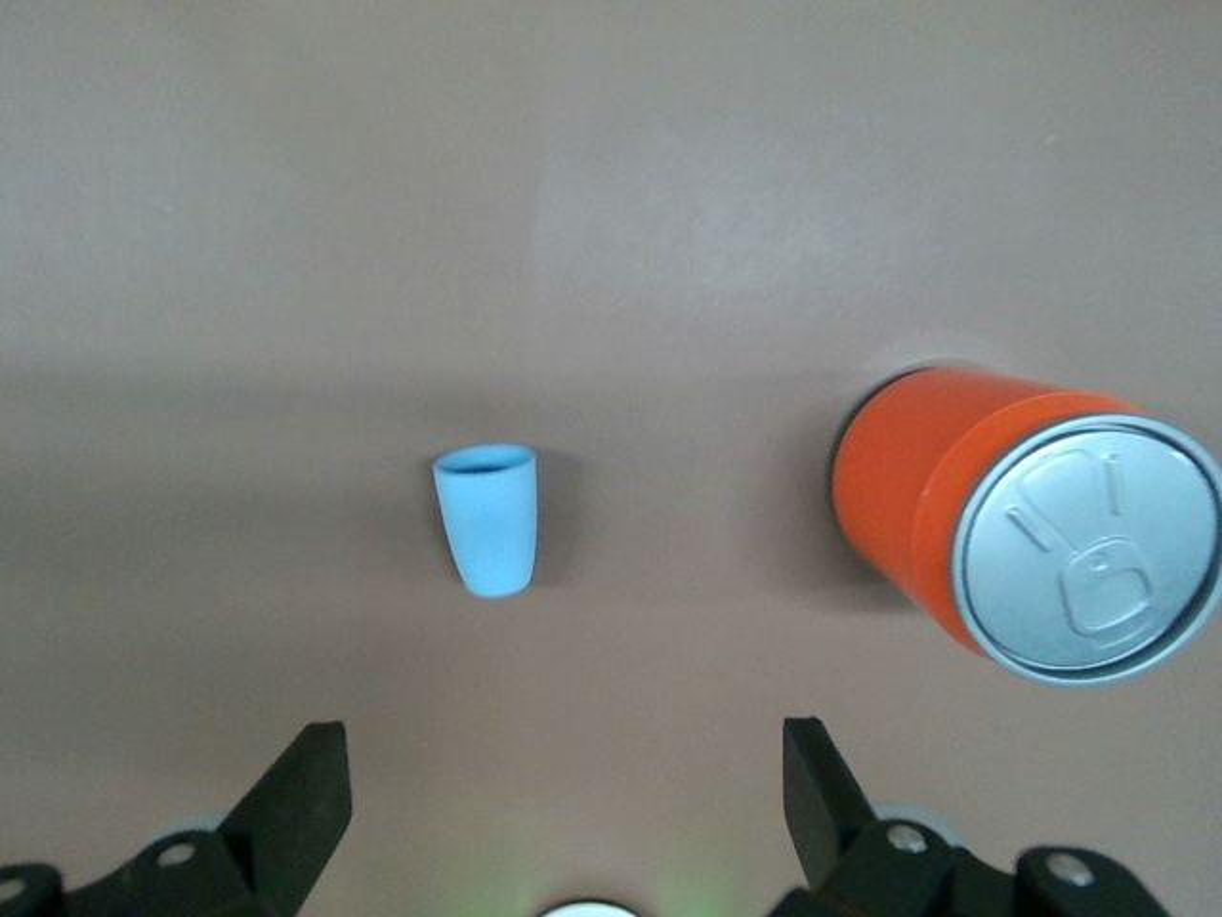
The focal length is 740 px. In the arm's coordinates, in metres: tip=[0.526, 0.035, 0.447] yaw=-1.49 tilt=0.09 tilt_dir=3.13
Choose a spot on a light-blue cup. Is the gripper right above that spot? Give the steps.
Light-blue cup: pixel (485, 482)
Going straight down, the gripper lands at: (601, 423)
Offset right in the picture ≈ -0.085 m
Offset up in the picture ≈ -0.034 m
Picture right, in the arm's axes = (cos(yaw), sin(yaw)) = (cos(-1.49), sin(-1.49)) = (0.081, -0.997)
Picture up, in the arm's axes = (-sin(yaw), cos(yaw)) = (0.997, 0.081)
Move = offset right × picture right + offset up × picture up = -0.085 × (0.081, -0.997) + (-0.034) × (0.997, 0.081) = (-0.041, 0.082) m
Target = tip + move = (0.526, 0.035) + (-0.041, 0.082) = (0.485, 0.117) m
Distance to move = √((-0.041)² + 0.082²) = 0.092 m
Lined up (within 0.02 m)? 0.092 ≥ 0.02, so no
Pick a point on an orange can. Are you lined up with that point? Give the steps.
Orange can: pixel (1045, 516)
Going straight down, the gripper lands at: (601, 423)
Offset right in the picture ≈ 0.263 m
Offset up in the picture ≈ -0.030 m
Picture right, in the arm's axes = (cos(yaw), sin(yaw)) = (cos(-1.49), sin(-1.49)) = (0.081, -0.997)
Picture up, in the arm's axes = (-sin(yaw), cos(yaw)) = (0.997, 0.081)
Move = offset right × picture right + offset up × picture up = 0.263 × (0.081, -0.997) + (-0.030) × (0.997, 0.081) = (-0.009, -0.265) m
Target = tip + move = (0.526, 0.035) + (-0.009, -0.265) = (0.517, -0.230) m
Distance to move = √((-0.009)² + (-0.265)²) = 0.265 m
Lined up (within 0.02 m)? 0.265 ≥ 0.02, so no
